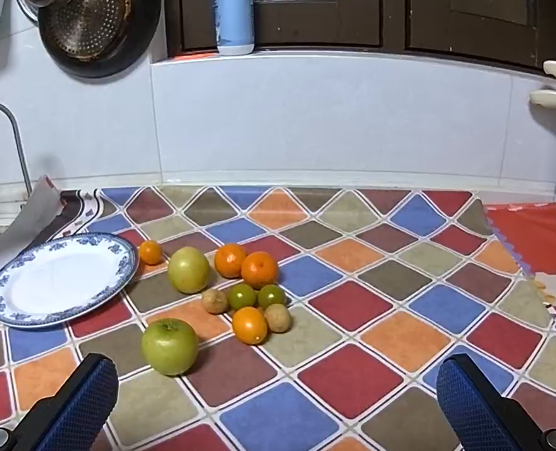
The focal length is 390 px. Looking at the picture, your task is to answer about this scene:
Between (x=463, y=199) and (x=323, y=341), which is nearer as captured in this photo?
(x=323, y=341)

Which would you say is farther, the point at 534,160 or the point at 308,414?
the point at 534,160

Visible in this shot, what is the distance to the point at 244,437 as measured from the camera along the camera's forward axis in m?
0.260

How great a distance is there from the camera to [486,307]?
0.389 metres

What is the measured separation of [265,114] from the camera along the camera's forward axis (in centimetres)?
59.6

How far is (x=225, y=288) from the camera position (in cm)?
44.0

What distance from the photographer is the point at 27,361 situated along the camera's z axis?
318 mm

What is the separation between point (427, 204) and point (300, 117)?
24.5 cm

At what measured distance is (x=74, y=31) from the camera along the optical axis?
19.68 inches

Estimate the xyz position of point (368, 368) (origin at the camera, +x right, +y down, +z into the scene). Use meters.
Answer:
(0.081, 0.127, 0.324)

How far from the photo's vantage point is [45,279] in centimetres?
45.1

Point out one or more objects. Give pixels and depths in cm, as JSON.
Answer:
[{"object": "yellow-green apple", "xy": [188, 270], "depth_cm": 41.7}, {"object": "green apple", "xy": [169, 346], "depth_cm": 30.2}, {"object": "empty blue-rimmed white plate", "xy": [2, 305], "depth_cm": 38.5}]

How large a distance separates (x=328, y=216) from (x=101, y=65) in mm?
440

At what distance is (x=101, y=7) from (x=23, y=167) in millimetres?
293

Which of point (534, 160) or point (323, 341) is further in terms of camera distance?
point (534, 160)

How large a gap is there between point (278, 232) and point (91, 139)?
37.8cm

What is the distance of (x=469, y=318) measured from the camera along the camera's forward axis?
14.73 inches

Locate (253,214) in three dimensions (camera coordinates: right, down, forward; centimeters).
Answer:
(-3.9, -1.7, 61.5)
